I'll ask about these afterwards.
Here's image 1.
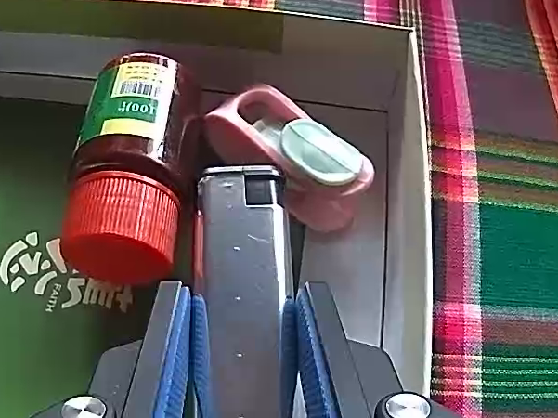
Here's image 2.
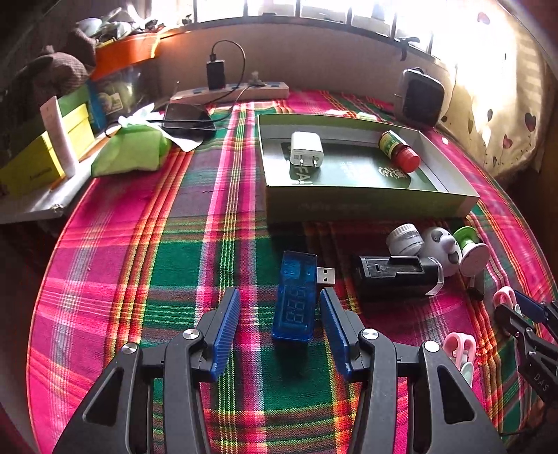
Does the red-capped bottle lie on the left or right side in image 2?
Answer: right
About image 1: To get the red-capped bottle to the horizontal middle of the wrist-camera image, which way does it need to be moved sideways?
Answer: right
